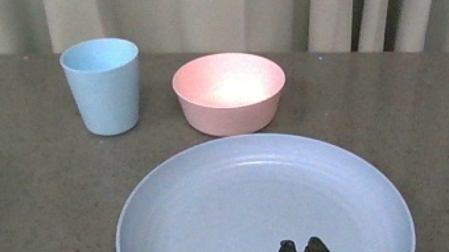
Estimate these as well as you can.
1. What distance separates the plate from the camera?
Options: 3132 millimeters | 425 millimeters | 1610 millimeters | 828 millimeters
425 millimeters
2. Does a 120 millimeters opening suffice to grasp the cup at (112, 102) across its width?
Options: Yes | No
Yes
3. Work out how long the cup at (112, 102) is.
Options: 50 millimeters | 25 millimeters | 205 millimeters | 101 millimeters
101 millimeters
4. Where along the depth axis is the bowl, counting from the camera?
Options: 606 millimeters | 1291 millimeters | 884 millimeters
606 millimeters
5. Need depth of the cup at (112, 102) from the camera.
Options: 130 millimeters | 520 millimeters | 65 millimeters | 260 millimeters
520 millimeters
